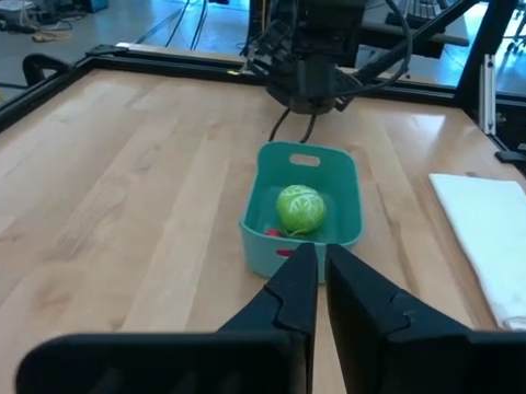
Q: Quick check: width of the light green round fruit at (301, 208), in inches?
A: 1.8
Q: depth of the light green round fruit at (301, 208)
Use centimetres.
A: 33.0
